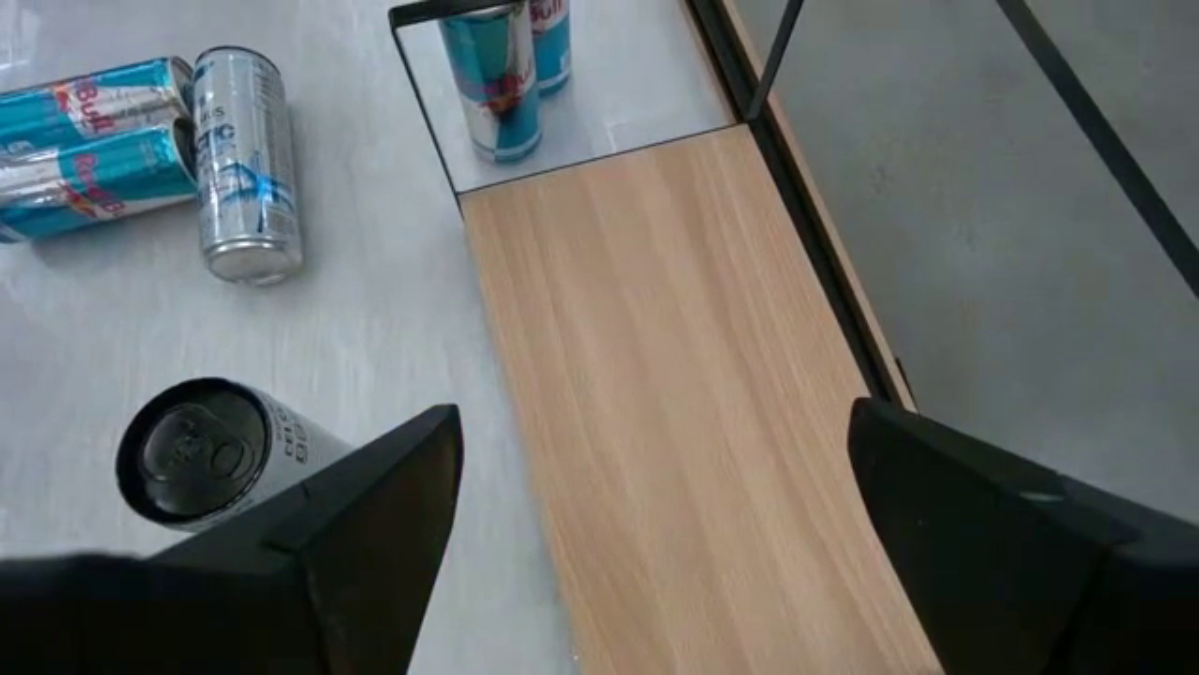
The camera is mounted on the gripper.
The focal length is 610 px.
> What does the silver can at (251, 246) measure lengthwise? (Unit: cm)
approx. 16.3cm
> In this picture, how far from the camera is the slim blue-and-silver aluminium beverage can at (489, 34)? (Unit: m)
approx. 0.336m
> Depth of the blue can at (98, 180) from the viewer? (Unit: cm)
approx. 38.2cm
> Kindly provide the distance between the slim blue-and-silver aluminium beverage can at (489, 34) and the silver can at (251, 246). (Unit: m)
approx. 0.192m
